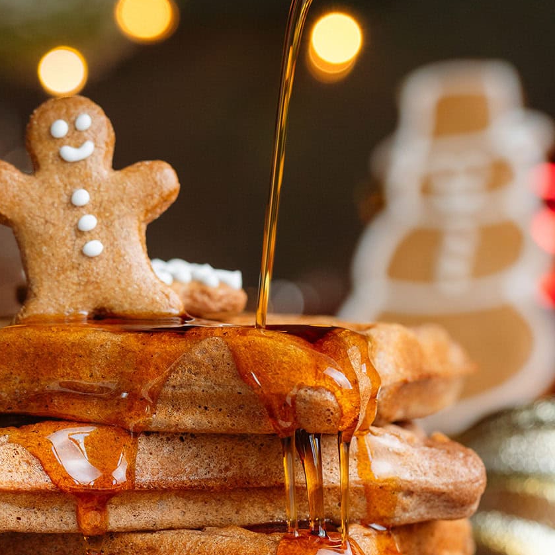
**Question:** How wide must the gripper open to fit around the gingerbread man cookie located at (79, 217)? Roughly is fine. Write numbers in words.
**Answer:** five centimetres

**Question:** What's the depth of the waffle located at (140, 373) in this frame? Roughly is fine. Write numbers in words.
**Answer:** thirty-five centimetres

